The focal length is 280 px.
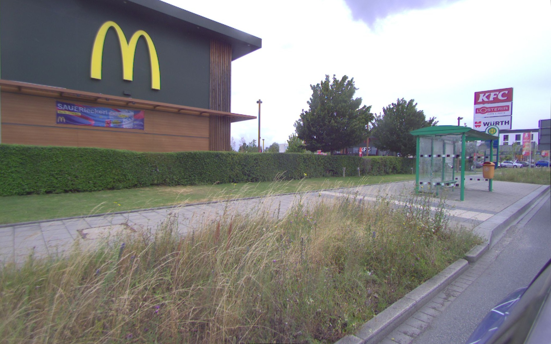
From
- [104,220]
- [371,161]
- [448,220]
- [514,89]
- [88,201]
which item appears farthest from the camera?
[514,89]

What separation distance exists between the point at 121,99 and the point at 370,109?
46.2 feet

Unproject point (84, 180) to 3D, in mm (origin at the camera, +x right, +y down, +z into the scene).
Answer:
(-6041, 355, 9186)

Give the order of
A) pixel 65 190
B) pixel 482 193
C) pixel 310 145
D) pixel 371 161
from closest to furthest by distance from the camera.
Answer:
pixel 65 190
pixel 482 193
pixel 310 145
pixel 371 161

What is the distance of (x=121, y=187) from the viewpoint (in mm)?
9914

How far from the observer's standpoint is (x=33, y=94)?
1293cm

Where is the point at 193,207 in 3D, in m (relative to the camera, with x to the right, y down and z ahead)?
(-1.98, 0.95, 7.22)

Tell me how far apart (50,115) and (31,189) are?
6.66m

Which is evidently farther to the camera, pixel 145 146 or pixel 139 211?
pixel 145 146

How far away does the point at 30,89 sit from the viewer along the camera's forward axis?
506 inches

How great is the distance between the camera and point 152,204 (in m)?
7.31

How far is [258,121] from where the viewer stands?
2266cm

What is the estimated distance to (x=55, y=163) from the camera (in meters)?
8.68

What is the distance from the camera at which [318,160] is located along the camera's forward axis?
55.0 ft

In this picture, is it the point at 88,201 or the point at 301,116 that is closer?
the point at 88,201

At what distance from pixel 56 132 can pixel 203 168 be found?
25.3ft

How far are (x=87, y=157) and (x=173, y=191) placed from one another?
9.39 feet

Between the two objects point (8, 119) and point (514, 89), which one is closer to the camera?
point (8, 119)

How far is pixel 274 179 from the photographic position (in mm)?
14637

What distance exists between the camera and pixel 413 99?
24673 millimetres

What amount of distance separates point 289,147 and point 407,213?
37.2 metres

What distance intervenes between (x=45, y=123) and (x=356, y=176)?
16662 millimetres

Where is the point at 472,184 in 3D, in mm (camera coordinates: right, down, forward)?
(10705, 788, 15225)
